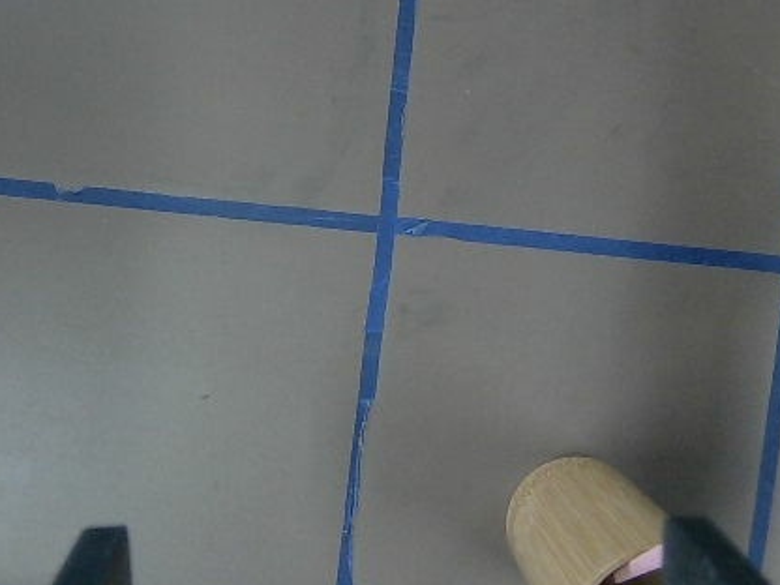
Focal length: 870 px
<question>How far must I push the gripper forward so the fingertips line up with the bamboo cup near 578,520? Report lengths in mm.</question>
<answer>258</answer>
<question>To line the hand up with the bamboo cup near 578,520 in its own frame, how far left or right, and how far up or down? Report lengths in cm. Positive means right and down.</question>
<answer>+11.1, +11.7</answer>
